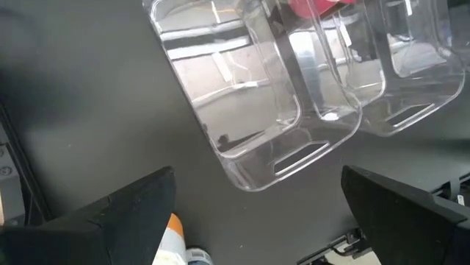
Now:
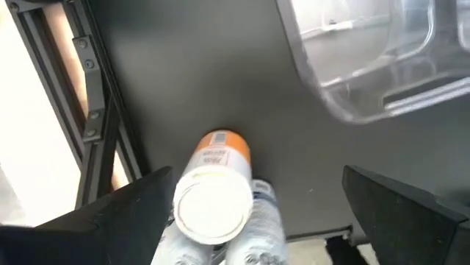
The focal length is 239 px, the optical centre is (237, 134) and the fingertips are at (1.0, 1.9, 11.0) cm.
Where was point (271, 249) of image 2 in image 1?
out of view
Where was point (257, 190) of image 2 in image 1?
[193, 259]
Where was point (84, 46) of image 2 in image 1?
[1, 154]
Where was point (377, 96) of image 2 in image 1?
[270, 164]
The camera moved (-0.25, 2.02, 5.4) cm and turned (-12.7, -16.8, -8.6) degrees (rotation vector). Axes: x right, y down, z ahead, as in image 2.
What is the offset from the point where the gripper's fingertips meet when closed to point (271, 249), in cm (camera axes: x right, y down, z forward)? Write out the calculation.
In image 1: out of view, so can't triangulate
Depth by eye ≈ 19.1 cm
Right of the camera = (x - centre x) · depth / focal length = (271 - 237) · 19.1 / 239 = 2.7 cm
Down from the camera = (y - centre y) · depth / focal length = (249 - 134) · 19.1 / 239 = 9.2 cm
Offset = (right, down, depth) - fingertips = (2.7, 9.2, 19.1) - (1.0, 1.9, 11.0) = (1.7, 7.3, 8.1) cm
Between the fingers? no
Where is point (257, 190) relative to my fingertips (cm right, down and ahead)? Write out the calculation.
In image 1: (193, 259)
Lens distortion: small
Corrected for the turn = (193, 259) rotated by (12.7, 16.8, 8.6) degrees = (252, 194)
Disparity in x = 252 - 257 = -5 px, too small to triangulate
Depth by eye ≈ 28.6 cm
Right of the camera = (x - centre x) · depth / focal length = (257 - 237) · 28.6 / 239 = 2.4 cm
Down from the camera = (y - centre y) · depth / focal length = (190 - 134) · 28.6 / 239 = 6.7 cm
Offset = (right, down, depth) - fingertips = (2.4, 6.7, 28.6) - (1.0, 1.9, 11.0) = (1.4, 4.8, 17.6) cm
Between the fingers? no
